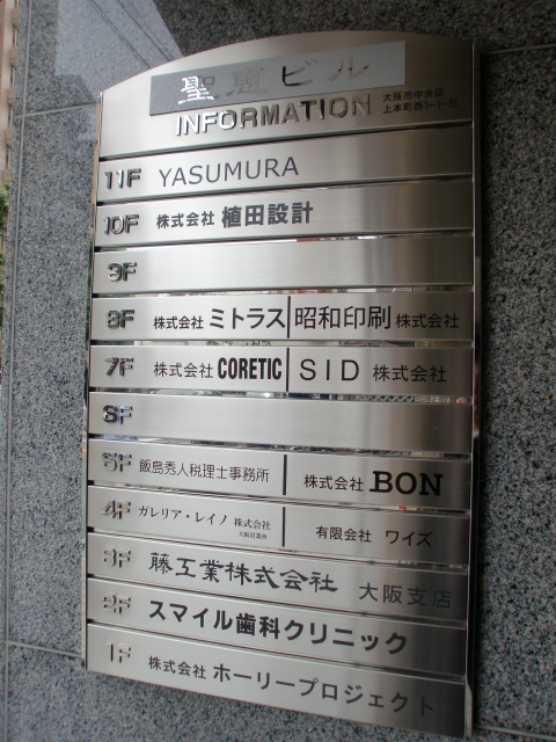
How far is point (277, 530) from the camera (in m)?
0.61
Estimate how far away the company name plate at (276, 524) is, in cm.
61.3
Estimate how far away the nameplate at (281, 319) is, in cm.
61.5
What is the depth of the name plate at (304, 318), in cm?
61.5
